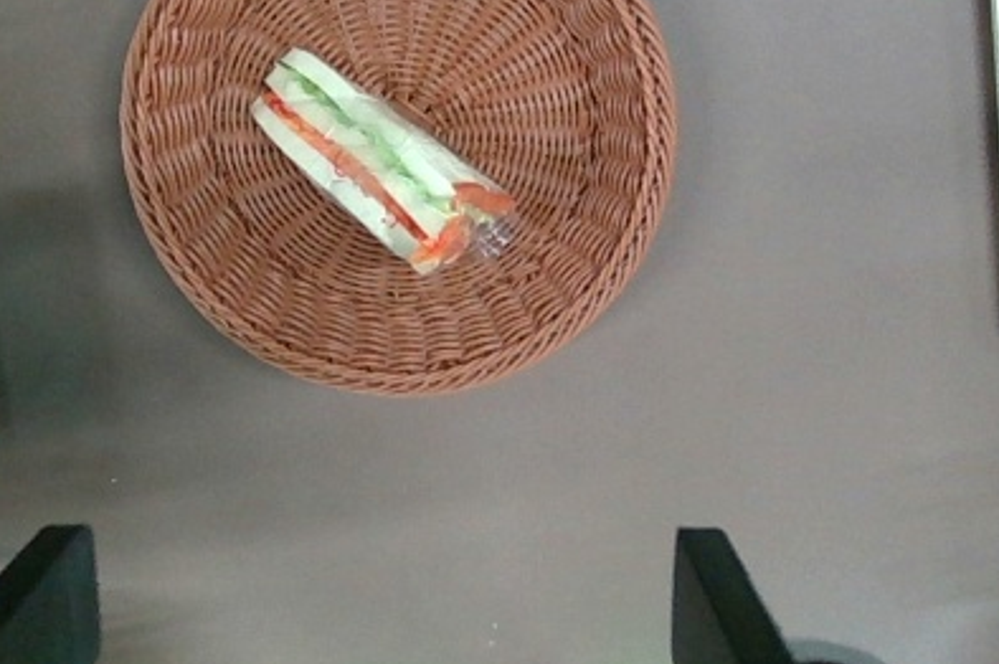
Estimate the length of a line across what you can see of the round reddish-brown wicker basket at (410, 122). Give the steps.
Actual size ≈ 29.3 cm
Endpoints: (122, 122), (675, 122)
Size in the image = 675 − 122 = 553 px
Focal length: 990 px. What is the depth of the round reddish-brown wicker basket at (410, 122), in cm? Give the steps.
Distance from the camera = focal length × actual size / size in the image = 990 × 29.3 / 553 = 52.5 cm
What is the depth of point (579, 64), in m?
0.555
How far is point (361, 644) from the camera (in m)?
0.683
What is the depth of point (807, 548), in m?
0.666
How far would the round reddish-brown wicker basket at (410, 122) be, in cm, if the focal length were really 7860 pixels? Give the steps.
Distance from the camera = focal length × actual size / size in the image = 7860 × 29.3 / 553 = 416.5 cm
